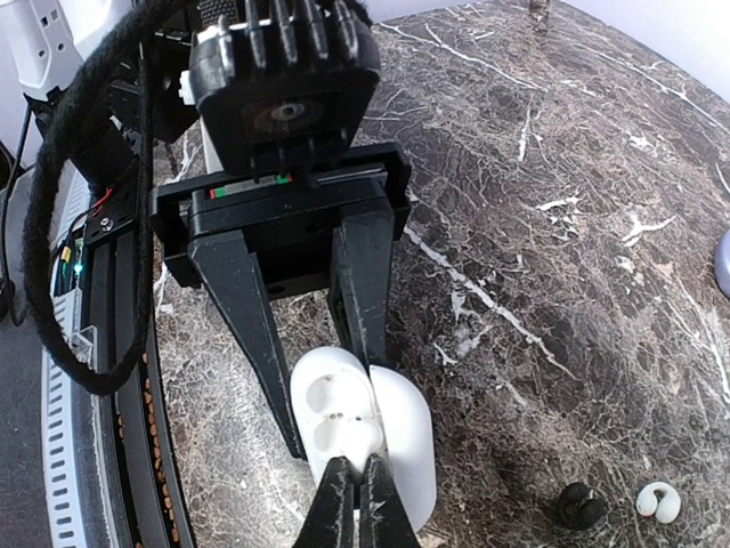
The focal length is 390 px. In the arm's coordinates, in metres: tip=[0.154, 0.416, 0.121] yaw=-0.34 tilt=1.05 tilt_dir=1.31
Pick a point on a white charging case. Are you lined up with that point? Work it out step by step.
White charging case: at (394, 440)
Where the gripper would land if it went straight down: (385, 491)
Error right in the image ~ 0.010 m
Error up in the image ~ 0.010 m
Image right, in the arm's axes = (cos(yaw), sin(yaw)) = (cos(-0.34), sin(-0.34)) = (0.943, -0.333)
Image up, in the arm's axes = (-sin(yaw), cos(yaw)) = (0.333, 0.943)
Move = error right * image right + error up * image up = 0.010 * (0.943, -0.333) + 0.010 * (0.333, 0.943) = (0.013, 0.006) m
New position = tip + move = (0.154, 0.416) + (0.013, 0.006) = (0.167, 0.422) m
Distance to move = sqrt(0.013**2 + 0.006**2) = 0.014 m
Lined up (within 0.02 m)? 0.014 < 0.02, so yes
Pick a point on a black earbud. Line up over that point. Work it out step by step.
Black earbud: at (580, 505)
Where the gripper would land if it went straight down: (385, 491)
Error right in the image ~ 0.102 m
Error up in the image ~ -0.020 m
Image right, in the arm's axes = (cos(yaw), sin(yaw)) = (cos(-0.34), sin(-0.34)) = (0.943, -0.333)
Image up, in the arm's axes = (-sin(yaw), cos(yaw)) = (0.333, 0.943)
Move = error right * image right + error up * image up = 0.102 * (0.943, -0.333) + (-0.020) * (0.333, 0.943) = (0.090, -0.053) m
New position = tip + move = (0.154, 0.416) + (0.090, -0.053) = (0.244, 0.363) m
Distance to move = sqrt(0.090**2 + (-0.053)**2) = 0.104 m
Lined up before moving (within 0.02 m)? 0.104 >= 0.02, so no
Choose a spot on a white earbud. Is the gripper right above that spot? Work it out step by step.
White earbud: at (658, 499)
Where the gripper would land if it went straight down: (385, 491)
Error right in the image ~ 0.156 m
Error up in the image ~ -0.030 m
Image right, in the arm's axes = (cos(yaw), sin(yaw)) = (cos(-0.34), sin(-0.34)) = (0.943, -0.333)
Image up, in the arm's axes = (-sin(yaw), cos(yaw)) = (0.333, 0.943)
Move = error right * image right + error up * image up = 0.156 * (0.943, -0.333) + (-0.030) * (0.333, 0.943) = (0.137, -0.080) m
New position = tip + move = (0.154, 0.416) + (0.137, -0.080) = (0.291, 0.336) m
Distance to move = sqrt(0.137**2 + (-0.080)**2) = 0.159 m
Lined up (within 0.02 m)? 0.159 >= 0.02, so no
